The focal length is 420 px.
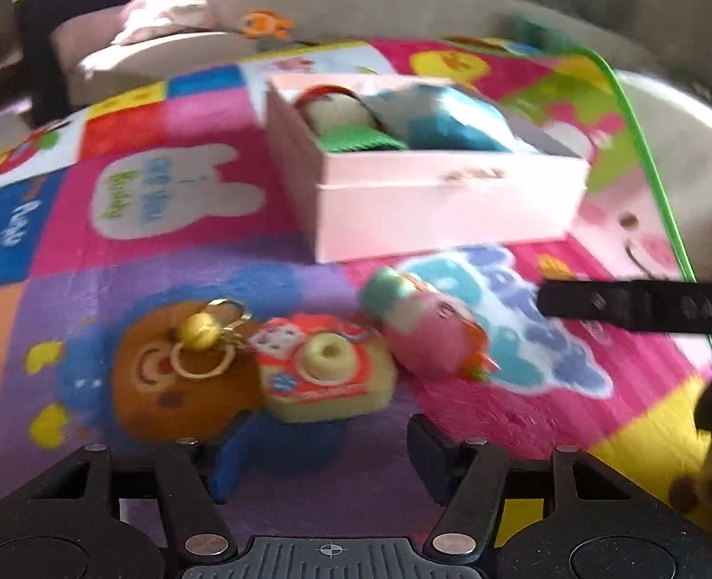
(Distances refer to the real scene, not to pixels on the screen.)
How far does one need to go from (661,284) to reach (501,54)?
546mm

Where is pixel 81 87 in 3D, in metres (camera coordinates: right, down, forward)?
(-1.189, -0.927, 1.406)

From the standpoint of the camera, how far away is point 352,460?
0.154 meters

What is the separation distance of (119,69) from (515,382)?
1553mm

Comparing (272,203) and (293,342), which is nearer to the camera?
(293,342)

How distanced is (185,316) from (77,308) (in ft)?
0.220

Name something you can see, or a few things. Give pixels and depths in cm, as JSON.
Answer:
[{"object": "play mat", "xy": [216, 213], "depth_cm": 27.3}]

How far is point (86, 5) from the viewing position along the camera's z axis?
4.720ft

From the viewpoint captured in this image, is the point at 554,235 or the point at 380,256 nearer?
the point at 380,256

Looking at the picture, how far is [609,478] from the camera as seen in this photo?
0.242 ft

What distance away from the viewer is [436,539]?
0.196 feet

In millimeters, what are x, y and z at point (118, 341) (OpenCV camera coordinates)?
(-117, 24, 183)

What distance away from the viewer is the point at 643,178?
33.0cm

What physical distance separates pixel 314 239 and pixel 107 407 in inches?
5.49

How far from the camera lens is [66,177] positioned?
30.6 centimetres

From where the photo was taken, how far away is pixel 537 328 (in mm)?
222

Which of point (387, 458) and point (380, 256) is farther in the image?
point (380, 256)

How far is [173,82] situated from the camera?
44.3cm
